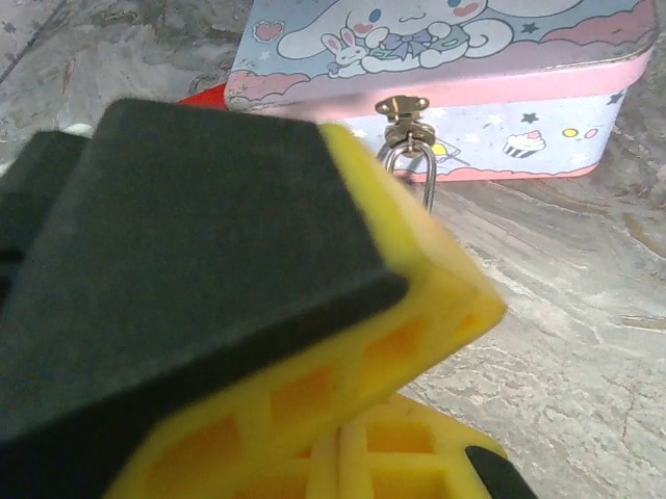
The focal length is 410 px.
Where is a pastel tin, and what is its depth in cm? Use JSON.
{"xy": [449, 79], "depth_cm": 15.4}
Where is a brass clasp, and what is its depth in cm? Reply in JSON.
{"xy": [406, 110], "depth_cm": 17.1}
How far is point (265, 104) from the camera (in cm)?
18.4
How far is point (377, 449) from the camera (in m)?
0.072
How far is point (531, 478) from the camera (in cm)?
15.7
